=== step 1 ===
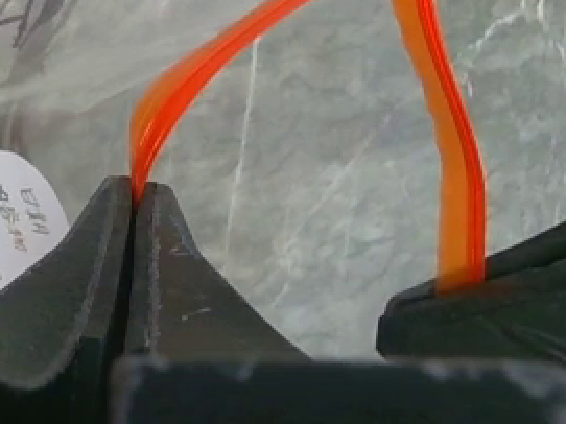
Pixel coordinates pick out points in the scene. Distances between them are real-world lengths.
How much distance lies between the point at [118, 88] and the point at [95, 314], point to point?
About 0.343 m
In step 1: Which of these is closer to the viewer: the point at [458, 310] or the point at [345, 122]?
The point at [458, 310]
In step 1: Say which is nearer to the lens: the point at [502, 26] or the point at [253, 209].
The point at [253, 209]
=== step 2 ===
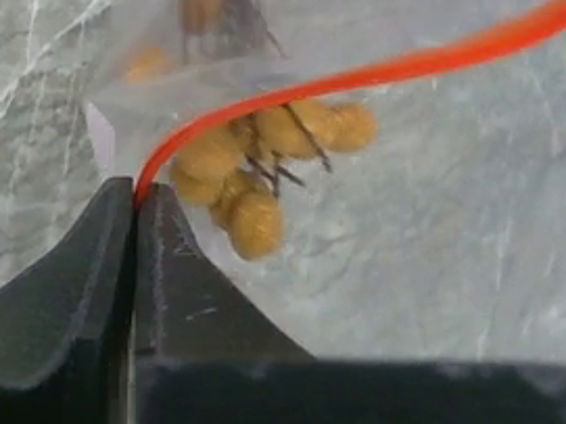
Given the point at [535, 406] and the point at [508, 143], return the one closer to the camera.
The point at [535, 406]
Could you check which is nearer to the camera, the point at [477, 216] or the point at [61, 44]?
The point at [61, 44]
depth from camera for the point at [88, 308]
About 0.088 m
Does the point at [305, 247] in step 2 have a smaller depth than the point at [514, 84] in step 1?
Yes
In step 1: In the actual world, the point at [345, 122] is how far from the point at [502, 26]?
About 0.147 m
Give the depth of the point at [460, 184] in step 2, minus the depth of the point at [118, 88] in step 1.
0.122 m
